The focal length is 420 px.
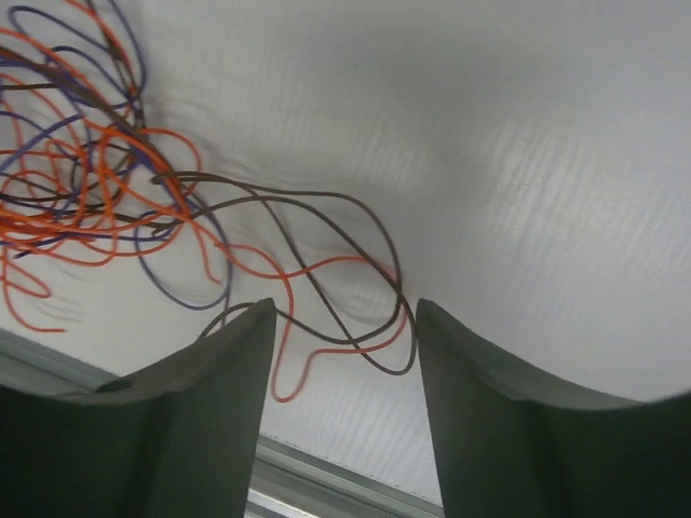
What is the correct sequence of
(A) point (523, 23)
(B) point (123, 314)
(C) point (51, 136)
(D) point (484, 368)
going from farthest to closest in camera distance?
(B) point (123, 314) → (C) point (51, 136) → (A) point (523, 23) → (D) point (484, 368)

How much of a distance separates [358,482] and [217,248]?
0.15 meters

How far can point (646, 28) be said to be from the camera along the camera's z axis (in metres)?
0.16

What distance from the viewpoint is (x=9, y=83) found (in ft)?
0.68

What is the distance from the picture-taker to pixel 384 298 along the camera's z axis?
20.0 cm

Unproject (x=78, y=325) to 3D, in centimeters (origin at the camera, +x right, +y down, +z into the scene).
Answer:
(-15.7, 3.8, 23.8)

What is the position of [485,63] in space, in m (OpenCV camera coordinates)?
(0.053, -0.078, 0.168)

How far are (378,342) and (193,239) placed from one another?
106mm

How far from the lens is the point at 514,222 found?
7.12 inches

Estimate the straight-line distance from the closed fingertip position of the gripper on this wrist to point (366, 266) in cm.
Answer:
5.1

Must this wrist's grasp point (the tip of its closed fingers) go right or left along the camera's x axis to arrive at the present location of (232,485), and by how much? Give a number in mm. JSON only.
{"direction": "left", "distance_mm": 27}

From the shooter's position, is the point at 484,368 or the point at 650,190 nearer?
the point at 484,368

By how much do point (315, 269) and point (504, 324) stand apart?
3.60 inches

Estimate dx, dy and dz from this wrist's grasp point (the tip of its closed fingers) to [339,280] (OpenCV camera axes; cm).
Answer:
(-0.4, -0.8, 5.3)

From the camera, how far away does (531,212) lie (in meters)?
0.18

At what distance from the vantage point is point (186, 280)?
217mm

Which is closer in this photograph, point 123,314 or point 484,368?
point 484,368

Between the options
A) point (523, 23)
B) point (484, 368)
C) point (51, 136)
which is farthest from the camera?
point (51, 136)

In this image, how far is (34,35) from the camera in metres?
0.20

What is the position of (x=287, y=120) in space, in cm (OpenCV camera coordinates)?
(-2.8, -6.2, 18.7)

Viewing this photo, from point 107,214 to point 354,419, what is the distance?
0.16 metres

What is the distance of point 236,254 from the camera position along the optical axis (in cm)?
20.8

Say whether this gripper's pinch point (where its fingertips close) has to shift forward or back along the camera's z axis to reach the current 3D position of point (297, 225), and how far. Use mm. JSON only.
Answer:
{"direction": "forward", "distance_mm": 49}

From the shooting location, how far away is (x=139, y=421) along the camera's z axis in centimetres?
5.5

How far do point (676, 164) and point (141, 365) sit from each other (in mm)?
275

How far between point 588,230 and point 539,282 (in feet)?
0.10
